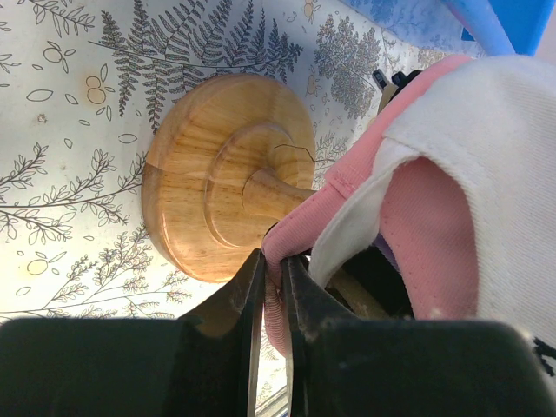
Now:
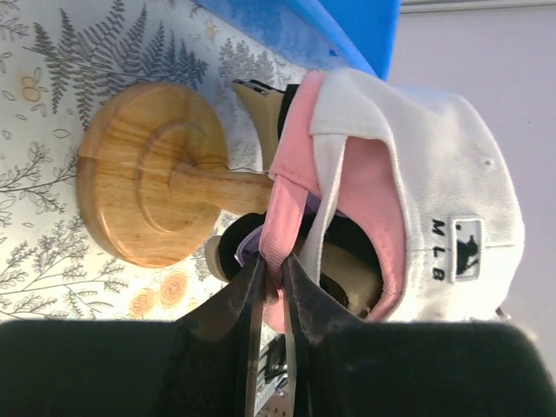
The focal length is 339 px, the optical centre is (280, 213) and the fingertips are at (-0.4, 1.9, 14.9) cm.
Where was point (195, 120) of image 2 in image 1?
[280, 119]
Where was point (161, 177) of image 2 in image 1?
[233, 188]
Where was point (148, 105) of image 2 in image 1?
[226, 105]
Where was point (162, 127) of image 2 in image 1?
[239, 130]
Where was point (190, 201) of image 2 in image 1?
[265, 215]
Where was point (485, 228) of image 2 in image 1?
out of view
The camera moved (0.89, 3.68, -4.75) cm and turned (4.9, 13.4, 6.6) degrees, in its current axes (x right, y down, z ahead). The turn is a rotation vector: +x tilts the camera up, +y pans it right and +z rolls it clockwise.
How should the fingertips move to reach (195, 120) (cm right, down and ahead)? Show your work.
Match in image 1: (280, 119)
Lens distortion: small
With the camera's turn undone = (280, 119) rotated by (-4.9, -13.4, -6.6) degrees = (191, 152)
Shift in y = 152 - 120 = 32 px
Pixels from centre = 152 - 213 = -61 px
Depth = (focal length * move down - pixels from centre * move ahead) / shift = (339 * 3.68 - (-61) * (-4.75)) / 32 = (1247.52 - 289.75) / 32 = 957.77 / 32 = 29.9 cm
Right of the camera = (x - centre x) * depth / focal length = (195 - 280) * 29.9 / 339 = -7.5 cm
Down from the camera = (y - centre y) * depth / focal length = (120 - 213) * 29.9 / 339 = -8.2 cm
From the fingertips = (right, down, depth) - fingertips = (-7.5, -8.2, 29.9) - (-0.4, 1.9, 14.9) = (-7.1, -10.1, 15.0) cm
Is that point where the fingertips would close? no
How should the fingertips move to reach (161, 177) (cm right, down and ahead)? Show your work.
Match in image 1: (233, 188)
Lens distortion: small
With the camera's turn undone = (233, 188) rotated by (-4.9, -13.4, -6.6) degrees = (147, 227)
Shift in y = 227 - 177 = 50 px
Pixels from centre = 227 - 213 = 14 px
Depth = (focal length * move down - pixels from centre * move ahead) / shift = (339 * 3.68 - 14 * (-4.75)) / 50 = (1247.52 - (-66.5)) / 50 = 1314.02 / 50 = 26.3 cm
Right of the camera = (x - centre x) * depth / focal length = (161 - 280) * 26.3 / 339 = -9.2 cm
Down from the camera = (y - centre y) * depth / focal length = (177 - 213) * 26.3 / 339 = -2.8 cm
From the fingertips = (right, down, depth) - fingertips = (-9.2, -2.8, 26.3) - (-0.4, 1.9, 14.9) = (-8.8, -4.7, 11.4) cm
Is that point where the fingertips would close? no
